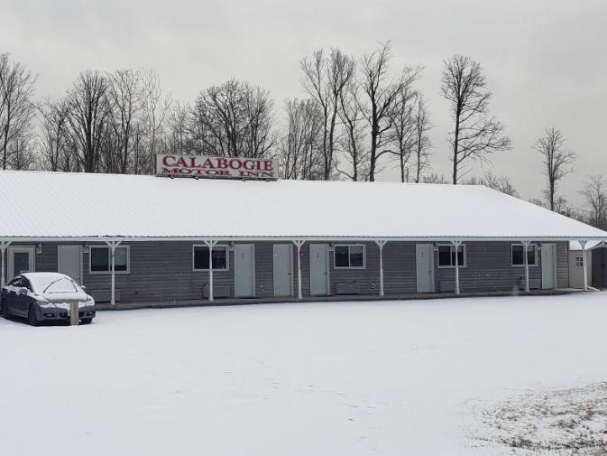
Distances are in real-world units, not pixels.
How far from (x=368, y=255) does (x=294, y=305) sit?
16.8 feet

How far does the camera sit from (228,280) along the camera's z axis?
2668 cm

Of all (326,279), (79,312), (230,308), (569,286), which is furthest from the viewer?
(569,286)

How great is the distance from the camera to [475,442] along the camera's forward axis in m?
8.58

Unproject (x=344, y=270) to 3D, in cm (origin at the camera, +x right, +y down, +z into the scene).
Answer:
(152, 161, 2870)

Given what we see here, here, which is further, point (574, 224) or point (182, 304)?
point (574, 224)

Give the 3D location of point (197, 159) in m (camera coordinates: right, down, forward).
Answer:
(-4.50, -2.89, 31.38)

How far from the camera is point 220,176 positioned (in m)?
31.7

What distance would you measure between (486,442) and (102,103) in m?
45.2

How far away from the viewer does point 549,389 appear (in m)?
11.4

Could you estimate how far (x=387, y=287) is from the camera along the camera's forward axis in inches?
1151

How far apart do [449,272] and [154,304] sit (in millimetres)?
12385

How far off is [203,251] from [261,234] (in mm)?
2218

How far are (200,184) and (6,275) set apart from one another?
31.3 ft

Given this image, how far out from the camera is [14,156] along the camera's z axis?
48.4 m

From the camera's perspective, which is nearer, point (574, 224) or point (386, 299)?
point (386, 299)

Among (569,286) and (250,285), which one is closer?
(250,285)

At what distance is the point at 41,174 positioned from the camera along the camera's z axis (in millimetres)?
28176

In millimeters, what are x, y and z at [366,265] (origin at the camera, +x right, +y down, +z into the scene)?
(2406, 1459, 29139)

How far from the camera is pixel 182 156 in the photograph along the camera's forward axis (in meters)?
31.2

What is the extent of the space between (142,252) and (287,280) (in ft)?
18.6

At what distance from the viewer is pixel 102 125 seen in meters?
49.6

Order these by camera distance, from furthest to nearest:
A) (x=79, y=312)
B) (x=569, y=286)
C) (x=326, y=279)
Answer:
(x=569, y=286) → (x=326, y=279) → (x=79, y=312)
